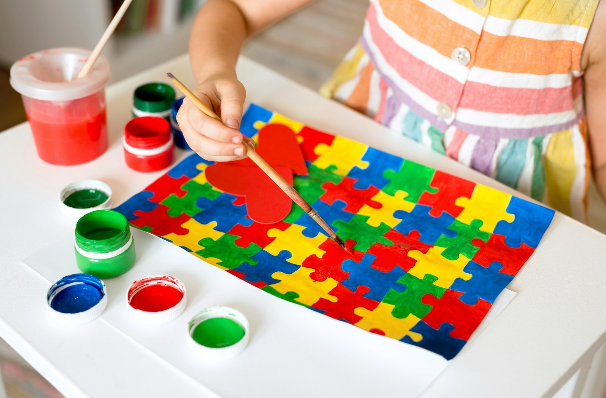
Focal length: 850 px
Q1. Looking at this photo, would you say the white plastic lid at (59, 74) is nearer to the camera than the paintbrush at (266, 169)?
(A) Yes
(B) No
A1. (B) No

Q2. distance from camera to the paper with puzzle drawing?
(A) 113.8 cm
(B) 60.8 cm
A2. (B) 60.8 cm

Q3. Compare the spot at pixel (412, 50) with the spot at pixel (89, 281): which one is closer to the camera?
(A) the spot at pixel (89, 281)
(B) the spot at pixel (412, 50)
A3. (A) the spot at pixel (89, 281)

